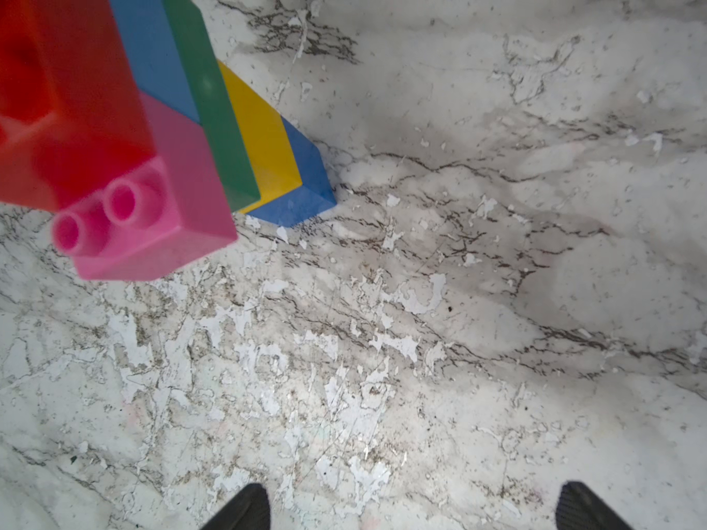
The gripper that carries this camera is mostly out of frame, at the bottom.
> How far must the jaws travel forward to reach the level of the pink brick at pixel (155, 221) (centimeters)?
0.8 centimeters.
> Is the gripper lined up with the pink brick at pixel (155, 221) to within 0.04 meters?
No.
